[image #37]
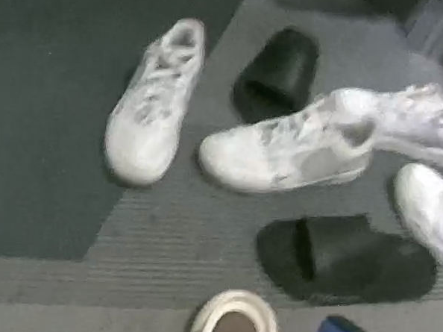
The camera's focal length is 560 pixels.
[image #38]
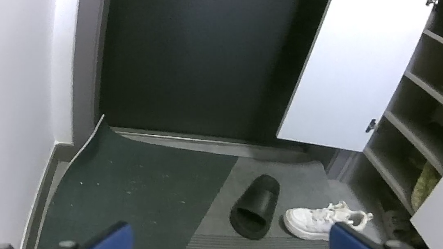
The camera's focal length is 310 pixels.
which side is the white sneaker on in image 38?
right
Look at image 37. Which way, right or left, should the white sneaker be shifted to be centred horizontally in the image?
right
